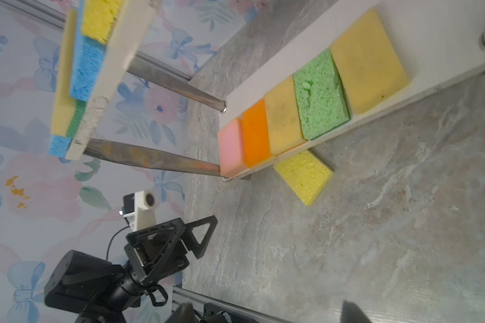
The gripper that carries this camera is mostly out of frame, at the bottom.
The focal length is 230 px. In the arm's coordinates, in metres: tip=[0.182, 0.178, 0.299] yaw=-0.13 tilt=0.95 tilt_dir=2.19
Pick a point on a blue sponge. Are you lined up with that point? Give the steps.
Blue sponge: pixel (89, 50)
Where the gripper would land, going straight down: (425, 256)
Offset right in the picture ≈ -0.147 m
Offset up in the picture ≈ 0.163 m
Picture right, in the arm's axes = (cos(yaw), sin(yaw)) = (cos(-0.13), sin(-0.13)) = (0.992, -0.130)
Picture up, in the arm's axes = (-sin(yaw), cos(yaw)) = (0.130, 0.992)
Move = offset right * picture right + offset up * picture up = -0.147 * (0.992, -0.130) + 0.163 * (0.130, 0.992) = (-0.125, 0.181) m
Target = tip + move = (0.182, 0.178) + (-0.125, 0.181) = (0.057, 0.359) m
Length of the move = sqrt((-0.125)^2 + 0.181^2) = 0.220 m
Lined up (within 0.02 m)? 0.220 >= 0.02, so no
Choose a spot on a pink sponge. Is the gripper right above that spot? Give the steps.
Pink sponge: pixel (230, 135)
Where the gripper would land, going straight down: (425, 256)
Offset right in the picture ≈ -0.316 m
Offset up in the picture ≈ 0.217 m
Picture right, in the arm's axes = (cos(yaw), sin(yaw)) = (cos(-0.13), sin(-0.13)) = (0.992, -0.130)
Picture up, in the arm's axes = (-sin(yaw), cos(yaw)) = (0.130, 0.992)
Move = offset right * picture right + offset up * picture up = -0.316 * (0.992, -0.130) + 0.217 * (0.130, 0.992) = (-0.285, 0.256) m
Target = tip + move = (0.182, 0.178) + (-0.285, 0.256) = (-0.103, 0.434) m
Length of the move = sqrt((-0.285)^2 + 0.256^2) = 0.383 m
Lined up (within 0.02 m)? 0.383 >= 0.02, so no
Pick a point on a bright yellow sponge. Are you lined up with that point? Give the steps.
Bright yellow sponge: pixel (305, 173)
Where the gripper would land, going straight down: (425, 256)
Offset right in the picture ≈ -0.179 m
Offset up in the picture ≈ 0.131 m
Picture right, in the arm's axes = (cos(yaw), sin(yaw)) = (cos(-0.13), sin(-0.13)) = (0.992, -0.130)
Picture up, in the arm's axes = (-sin(yaw), cos(yaw)) = (0.130, 0.992)
Move = offset right * picture right + offset up * picture up = -0.179 * (0.992, -0.130) + 0.131 * (0.130, 0.992) = (-0.161, 0.153) m
Target = tip + move = (0.182, 0.178) + (-0.161, 0.153) = (0.021, 0.331) m
Length of the move = sqrt((-0.161)^2 + 0.153^2) = 0.222 m
Lined up (within 0.02 m)? 0.222 >= 0.02, so no
